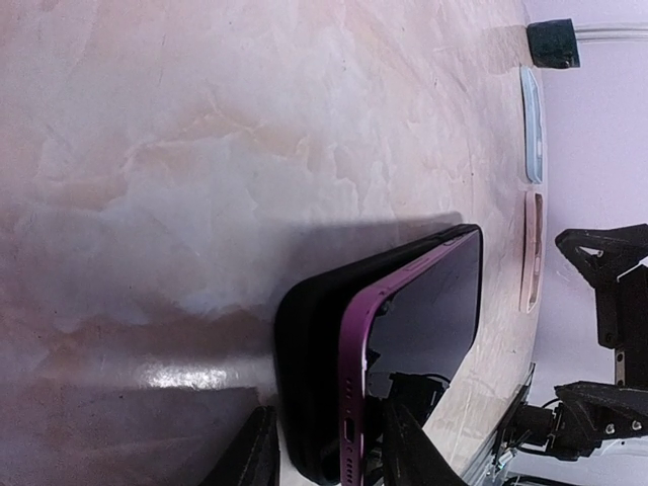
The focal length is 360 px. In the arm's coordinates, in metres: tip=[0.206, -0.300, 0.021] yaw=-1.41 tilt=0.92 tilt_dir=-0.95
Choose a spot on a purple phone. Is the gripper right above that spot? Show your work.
Purple phone: pixel (424, 303)
Spot straight below the gripper: (329, 420)
Offset right in the image ≈ 0.041 m
Offset up in the image ≈ 0.028 m
Image right, in the arm's axes = (cos(yaw), sin(yaw)) = (cos(-1.41), sin(-1.41)) = (0.160, -0.987)
Image up, in the arm's axes = (-sin(yaw), cos(yaw)) = (0.987, 0.160)
Move = offset right × image right + offset up × image up = 0.041 × (0.160, -0.987) + 0.028 × (0.987, 0.160) = (0.034, -0.036) m
New position = tip + move = (0.206, -0.300) + (0.034, -0.036) = (0.240, -0.336) m
Length of the move = √(0.034² + (-0.036)²) = 0.050 m
Lined up (within 0.02 m)? 0.050 ≥ 0.02, so no
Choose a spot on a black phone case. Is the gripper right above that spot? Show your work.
Black phone case: pixel (304, 375)
Spot straight below the gripper: (329, 420)
Offset right in the image ≈ -0.006 m
Offset up in the image ≈ 0.016 m
Image right, in the arm's axes = (cos(yaw), sin(yaw)) = (cos(-1.41), sin(-1.41)) = (0.160, -0.987)
Image up, in the arm's axes = (-sin(yaw), cos(yaw)) = (0.987, 0.160)
Move = offset right × image right + offset up × image up = -0.006 × (0.160, -0.987) + 0.016 × (0.987, 0.160) = (0.015, 0.008) m
New position = tip + move = (0.206, -0.300) + (0.015, 0.008) = (0.221, -0.292) m
Length of the move = √(0.015² + 0.008²) = 0.017 m
Lined up (within 0.02 m)? 0.017 < 0.02, so yes
